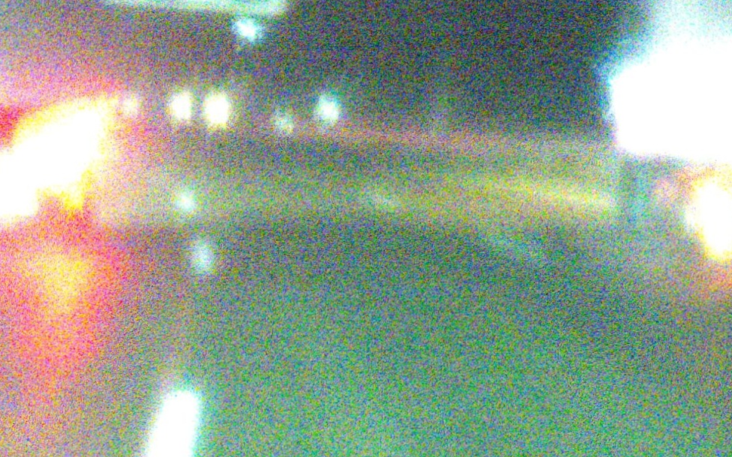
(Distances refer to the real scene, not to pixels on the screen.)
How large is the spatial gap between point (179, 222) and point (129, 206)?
0.58 m

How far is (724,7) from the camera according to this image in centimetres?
2527

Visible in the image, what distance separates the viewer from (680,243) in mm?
24771

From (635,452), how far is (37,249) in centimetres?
1687

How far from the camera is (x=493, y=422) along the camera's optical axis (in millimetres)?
12965

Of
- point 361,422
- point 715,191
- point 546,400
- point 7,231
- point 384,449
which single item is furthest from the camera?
point 7,231

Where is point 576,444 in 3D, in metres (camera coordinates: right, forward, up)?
(1.00, 12.22, -1.02)

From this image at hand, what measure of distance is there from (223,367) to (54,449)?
399 cm

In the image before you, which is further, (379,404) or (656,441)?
(379,404)

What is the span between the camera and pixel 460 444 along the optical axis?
40.0 ft

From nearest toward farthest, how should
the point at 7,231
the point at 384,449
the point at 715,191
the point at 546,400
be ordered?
the point at 384,449
the point at 546,400
the point at 715,191
the point at 7,231

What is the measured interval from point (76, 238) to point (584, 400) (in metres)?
14.8

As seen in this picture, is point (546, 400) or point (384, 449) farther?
point (546, 400)

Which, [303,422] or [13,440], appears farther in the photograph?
[303,422]

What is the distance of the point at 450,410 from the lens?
1328cm

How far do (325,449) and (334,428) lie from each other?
0.76m

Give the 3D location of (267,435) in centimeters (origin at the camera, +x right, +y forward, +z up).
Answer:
(-47, 1236, -99)

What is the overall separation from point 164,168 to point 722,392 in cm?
1481

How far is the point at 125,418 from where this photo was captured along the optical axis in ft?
42.4

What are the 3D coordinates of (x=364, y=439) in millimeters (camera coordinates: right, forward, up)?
(-4, 12069, -980)

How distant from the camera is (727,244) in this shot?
81.1ft

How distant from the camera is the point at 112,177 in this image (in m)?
28.0

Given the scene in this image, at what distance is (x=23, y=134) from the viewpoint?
27749 millimetres
